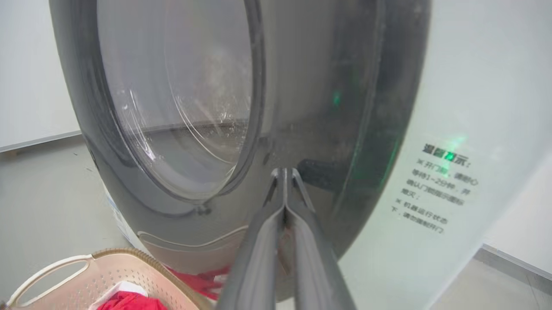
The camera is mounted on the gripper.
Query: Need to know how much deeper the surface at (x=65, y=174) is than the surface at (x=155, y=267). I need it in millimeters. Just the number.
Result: 444
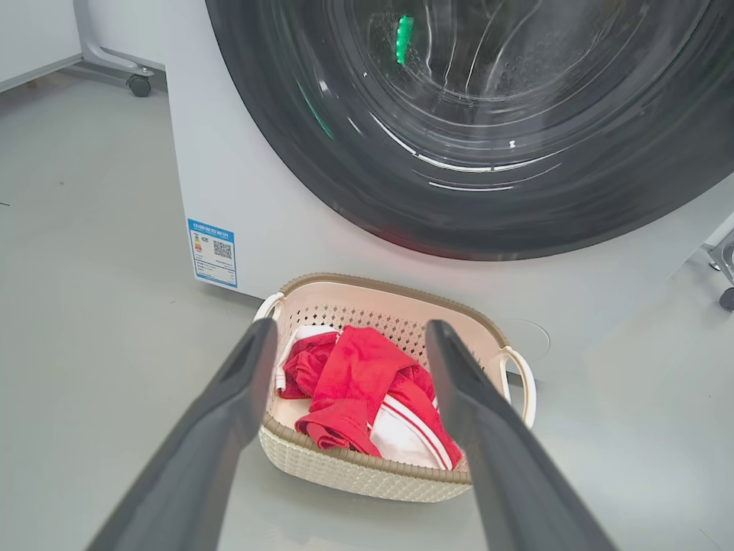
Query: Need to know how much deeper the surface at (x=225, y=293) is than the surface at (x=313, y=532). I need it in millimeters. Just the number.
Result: 180
